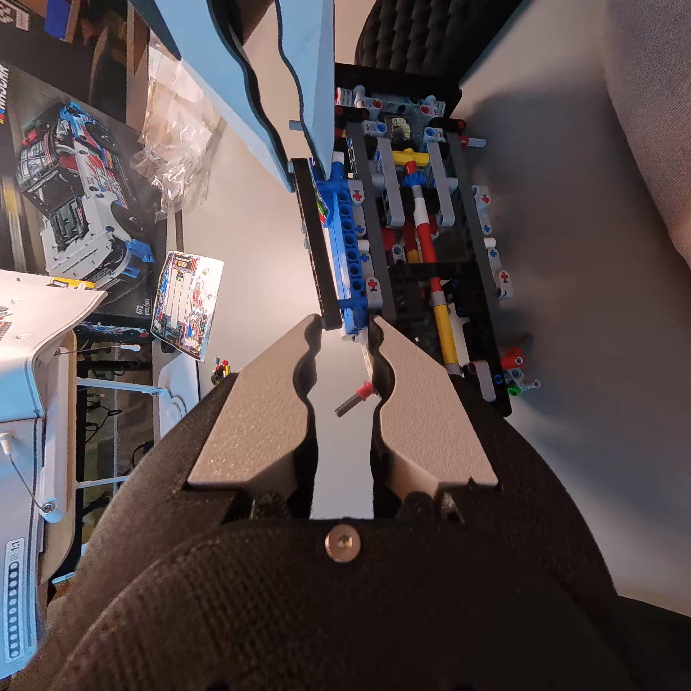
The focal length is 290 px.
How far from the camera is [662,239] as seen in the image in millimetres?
147

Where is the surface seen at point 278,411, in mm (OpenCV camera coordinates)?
(-19, 19, 81)

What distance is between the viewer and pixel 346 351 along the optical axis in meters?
0.28

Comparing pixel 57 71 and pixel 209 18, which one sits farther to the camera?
pixel 57 71

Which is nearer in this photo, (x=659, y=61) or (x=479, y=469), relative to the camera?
(x=479, y=469)

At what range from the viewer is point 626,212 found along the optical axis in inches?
6.17

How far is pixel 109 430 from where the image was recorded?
10.638 ft

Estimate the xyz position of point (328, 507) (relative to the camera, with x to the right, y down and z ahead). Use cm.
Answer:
(-1.6, 15.5, 27.6)

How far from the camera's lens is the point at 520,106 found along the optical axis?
0.635 feet

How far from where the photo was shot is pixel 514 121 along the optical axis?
195 mm

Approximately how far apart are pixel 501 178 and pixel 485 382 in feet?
0.48

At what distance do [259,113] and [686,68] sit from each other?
174mm

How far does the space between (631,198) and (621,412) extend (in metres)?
0.12

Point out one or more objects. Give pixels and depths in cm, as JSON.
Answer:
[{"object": "long black beam", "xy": [316, 239], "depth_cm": 14.4}, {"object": "blue beam", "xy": [346, 243], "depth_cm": 14.6}, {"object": "lego chassis", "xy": [422, 239], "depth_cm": 16.4}, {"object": "loose red-capped pin", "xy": [353, 399], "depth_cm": 14.8}]

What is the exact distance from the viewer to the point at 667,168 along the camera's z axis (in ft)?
0.43

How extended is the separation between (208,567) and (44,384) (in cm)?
45.6

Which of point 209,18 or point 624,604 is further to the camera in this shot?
point 624,604

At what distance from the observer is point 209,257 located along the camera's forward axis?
0.47 metres
